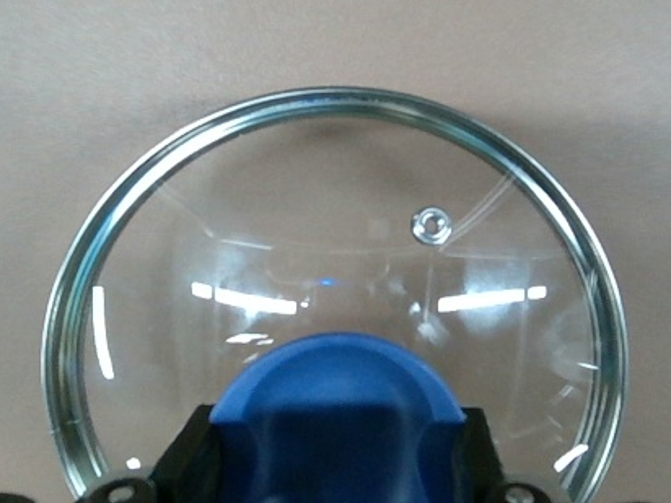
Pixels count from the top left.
camera-to-spot at 266,494 distance: 15.1 centimetres
the spot at 263,145 camera range: 23.0 centimetres
camera range to the spot at 46,370: 19.2 centimetres
distance from camera to the spot at 165,207: 23.5 centimetres
